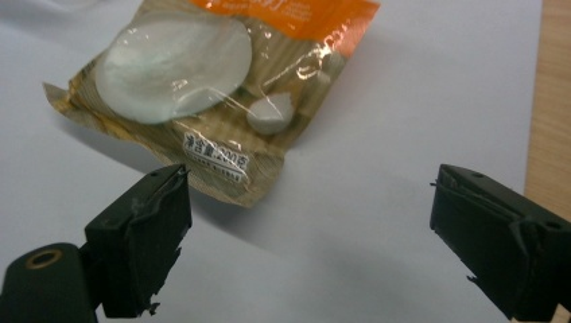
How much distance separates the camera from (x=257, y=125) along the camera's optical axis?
0.143 metres

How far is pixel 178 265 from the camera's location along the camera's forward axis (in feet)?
0.437

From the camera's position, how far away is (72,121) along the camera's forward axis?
0.580 feet

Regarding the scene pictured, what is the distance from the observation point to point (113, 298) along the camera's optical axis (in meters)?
0.064

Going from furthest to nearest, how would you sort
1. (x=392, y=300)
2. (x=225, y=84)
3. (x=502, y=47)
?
(x=502, y=47) > (x=225, y=84) > (x=392, y=300)

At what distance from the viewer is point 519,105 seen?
178 mm

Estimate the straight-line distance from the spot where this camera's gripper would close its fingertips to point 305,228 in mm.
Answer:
39

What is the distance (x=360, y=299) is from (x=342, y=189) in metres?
0.052

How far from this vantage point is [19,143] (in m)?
0.170

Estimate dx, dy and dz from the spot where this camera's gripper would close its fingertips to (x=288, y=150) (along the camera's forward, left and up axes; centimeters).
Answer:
(4.8, 0.7, 1.3)

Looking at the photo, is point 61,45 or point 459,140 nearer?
point 459,140

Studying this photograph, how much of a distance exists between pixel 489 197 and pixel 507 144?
0.120 metres

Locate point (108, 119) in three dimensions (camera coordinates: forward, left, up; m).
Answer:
(0.152, 0.092, 0.022)

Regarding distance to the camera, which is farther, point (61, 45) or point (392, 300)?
point (61, 45)

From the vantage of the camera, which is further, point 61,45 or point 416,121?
point 61,45

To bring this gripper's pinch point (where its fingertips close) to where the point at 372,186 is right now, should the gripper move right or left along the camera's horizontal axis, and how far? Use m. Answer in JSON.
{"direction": "right", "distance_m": 0.036}

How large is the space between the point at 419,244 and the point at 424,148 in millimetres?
55

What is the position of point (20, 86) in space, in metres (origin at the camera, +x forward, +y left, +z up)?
(0.194, 0.176, 0.050)

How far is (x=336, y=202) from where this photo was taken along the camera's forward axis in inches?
5.82

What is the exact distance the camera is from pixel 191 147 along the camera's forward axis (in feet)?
0.442

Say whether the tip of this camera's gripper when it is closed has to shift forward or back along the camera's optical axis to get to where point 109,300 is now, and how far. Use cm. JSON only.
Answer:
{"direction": "back", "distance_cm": 4.8}

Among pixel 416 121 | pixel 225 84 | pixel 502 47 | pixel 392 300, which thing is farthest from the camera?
pixel 502 47

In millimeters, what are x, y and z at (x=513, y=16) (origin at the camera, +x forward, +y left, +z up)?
(220, -173, 110)

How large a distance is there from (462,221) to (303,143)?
0.098 m

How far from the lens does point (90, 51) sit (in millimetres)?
209

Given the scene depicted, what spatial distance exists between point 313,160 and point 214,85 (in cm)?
6.4

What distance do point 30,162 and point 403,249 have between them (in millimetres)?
205
